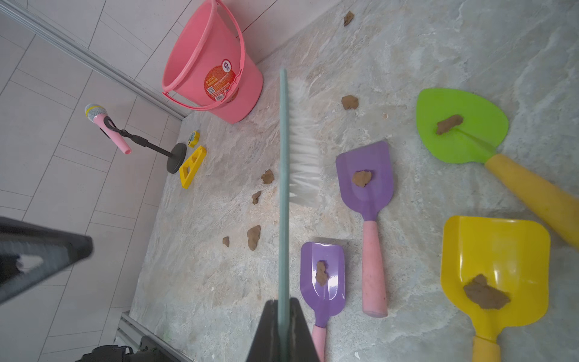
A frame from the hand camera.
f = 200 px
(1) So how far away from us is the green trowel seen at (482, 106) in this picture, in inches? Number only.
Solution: 9.2
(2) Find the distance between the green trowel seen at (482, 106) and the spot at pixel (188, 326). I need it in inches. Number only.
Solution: 24.2
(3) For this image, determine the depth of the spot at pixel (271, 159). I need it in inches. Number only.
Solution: 17.3
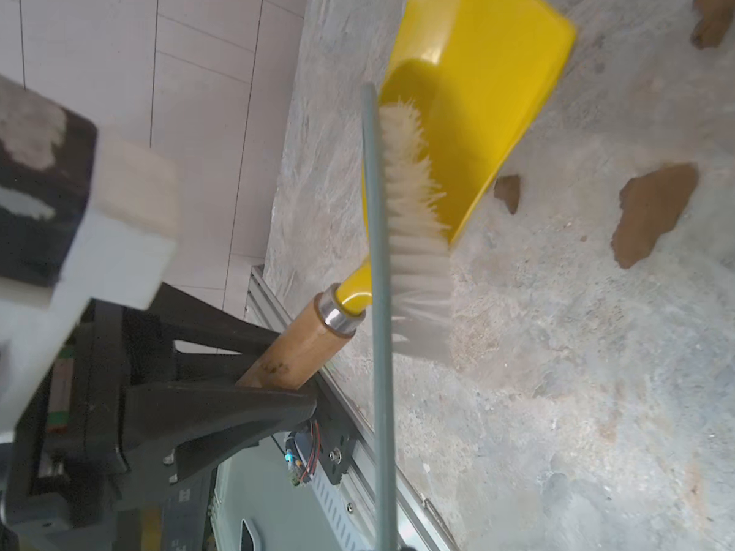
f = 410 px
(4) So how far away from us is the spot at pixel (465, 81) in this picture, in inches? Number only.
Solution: 4.8
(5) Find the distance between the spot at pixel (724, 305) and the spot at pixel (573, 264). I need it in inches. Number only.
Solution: 2.8
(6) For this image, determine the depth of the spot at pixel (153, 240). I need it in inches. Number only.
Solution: 4.2
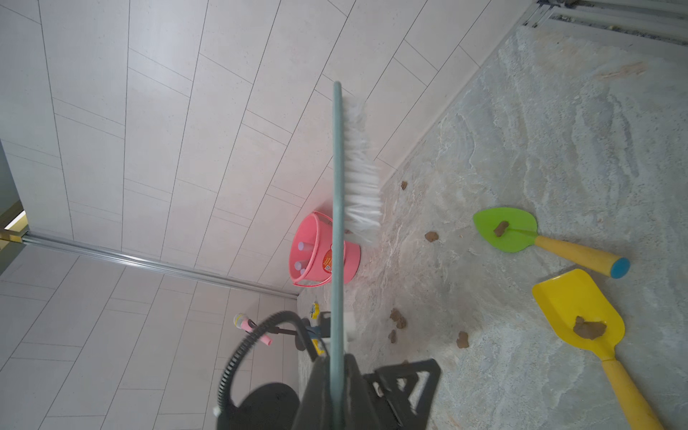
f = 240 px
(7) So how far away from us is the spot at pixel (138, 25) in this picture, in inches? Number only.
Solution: 18.8
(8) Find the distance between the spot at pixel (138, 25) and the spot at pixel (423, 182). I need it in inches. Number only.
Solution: 27.1
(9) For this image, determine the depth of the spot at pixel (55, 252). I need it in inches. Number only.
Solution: 31.9
